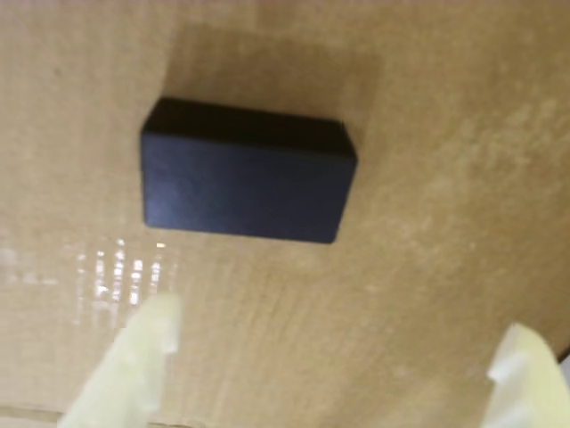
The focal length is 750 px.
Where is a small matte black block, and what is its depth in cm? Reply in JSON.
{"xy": [245, 183], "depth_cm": 12.4}
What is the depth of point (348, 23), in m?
0.125
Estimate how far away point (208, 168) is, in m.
0.121
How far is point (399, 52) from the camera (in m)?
0.129
